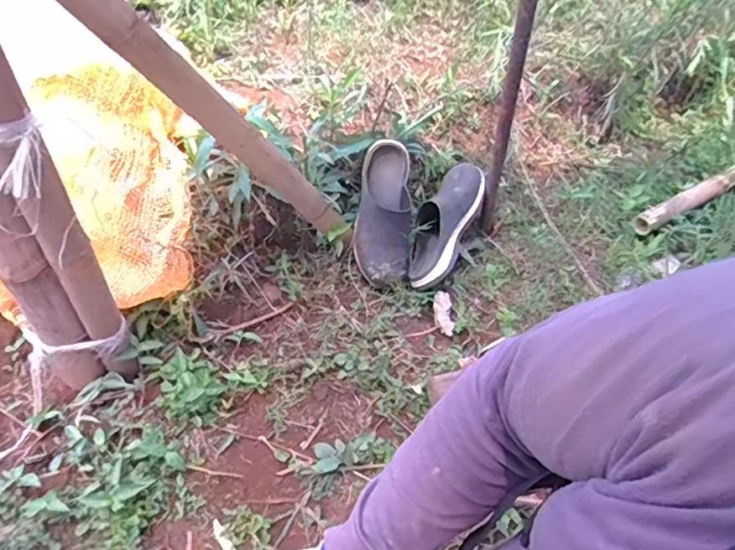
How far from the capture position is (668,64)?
52.21 inches

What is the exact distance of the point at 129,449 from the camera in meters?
0.80

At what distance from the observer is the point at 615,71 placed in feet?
4.39

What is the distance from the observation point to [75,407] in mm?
850

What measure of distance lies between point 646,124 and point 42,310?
1.39 metres

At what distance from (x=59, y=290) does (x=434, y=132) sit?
768mm

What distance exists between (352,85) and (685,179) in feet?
2.58

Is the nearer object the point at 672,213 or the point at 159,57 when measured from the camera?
the point at 159,57

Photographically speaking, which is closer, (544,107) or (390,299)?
(390,299)

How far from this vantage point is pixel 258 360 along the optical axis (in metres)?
0.91

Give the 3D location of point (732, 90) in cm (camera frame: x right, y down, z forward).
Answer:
(99.2, -50.1, 151.5)

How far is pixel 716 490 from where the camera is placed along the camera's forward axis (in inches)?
6.75

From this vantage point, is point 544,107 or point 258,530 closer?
point 258,530

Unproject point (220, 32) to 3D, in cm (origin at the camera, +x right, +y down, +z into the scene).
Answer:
(-34.1, -56.2, 128.8)

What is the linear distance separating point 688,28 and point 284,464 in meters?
1.42

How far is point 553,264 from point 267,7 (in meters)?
1.01

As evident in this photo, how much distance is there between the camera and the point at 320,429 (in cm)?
85.6

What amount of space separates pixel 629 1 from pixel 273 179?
936 millimetres

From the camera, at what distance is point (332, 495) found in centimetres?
78.3

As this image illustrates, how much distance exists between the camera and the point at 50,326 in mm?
765

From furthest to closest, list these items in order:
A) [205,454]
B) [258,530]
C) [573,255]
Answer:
[573,255] > [205,454] > [258,530]

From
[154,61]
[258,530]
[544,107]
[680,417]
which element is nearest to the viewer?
[680,417]

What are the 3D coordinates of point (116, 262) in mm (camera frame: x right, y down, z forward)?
(-393, -19, 871)
